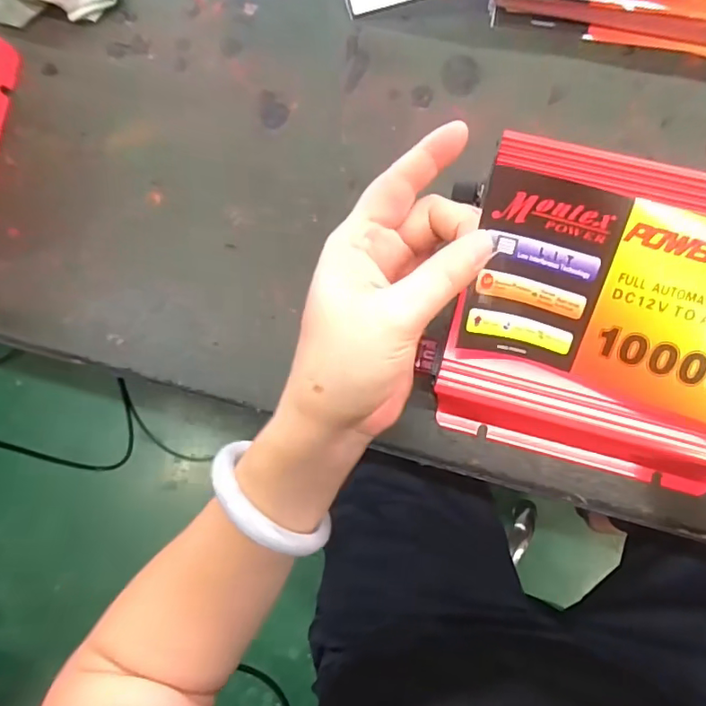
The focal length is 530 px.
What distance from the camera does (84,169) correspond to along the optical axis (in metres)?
0.394

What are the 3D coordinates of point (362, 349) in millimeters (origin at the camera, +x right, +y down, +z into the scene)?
(6, 0, 222)

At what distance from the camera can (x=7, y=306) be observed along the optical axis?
39.5cm

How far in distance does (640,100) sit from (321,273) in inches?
9.63

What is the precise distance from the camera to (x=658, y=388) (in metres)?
0.219

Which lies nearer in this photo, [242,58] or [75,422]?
[242,58]

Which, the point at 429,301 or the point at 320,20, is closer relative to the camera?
the point at 429,301

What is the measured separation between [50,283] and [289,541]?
254 millimetres

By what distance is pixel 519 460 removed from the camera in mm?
308

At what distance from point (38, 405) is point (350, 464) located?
1.147 meters

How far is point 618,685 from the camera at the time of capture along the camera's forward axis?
35.0 cm

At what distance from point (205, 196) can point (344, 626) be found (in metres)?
0.363

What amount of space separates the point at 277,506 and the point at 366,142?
24.0cm

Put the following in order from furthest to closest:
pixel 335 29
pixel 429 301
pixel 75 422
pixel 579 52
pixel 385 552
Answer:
pixel 75 422, pixel 385 552, pixel 335 29, pixel 579 52, pixel 429 301

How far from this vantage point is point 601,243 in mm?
215

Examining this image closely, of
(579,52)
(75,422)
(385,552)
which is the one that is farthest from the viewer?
(75,422)

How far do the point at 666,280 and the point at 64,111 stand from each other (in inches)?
15.80

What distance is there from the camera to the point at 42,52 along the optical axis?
1.346 ft

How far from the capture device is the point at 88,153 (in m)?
0.395

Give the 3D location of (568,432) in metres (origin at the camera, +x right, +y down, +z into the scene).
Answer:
(0.121, 0.045, 0.278)

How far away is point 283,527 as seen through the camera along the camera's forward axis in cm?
26.7

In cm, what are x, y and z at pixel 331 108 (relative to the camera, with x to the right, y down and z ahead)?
(-1.1, -16.0, 36.8)

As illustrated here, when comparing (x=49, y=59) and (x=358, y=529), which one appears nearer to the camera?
(x=49, y=59)
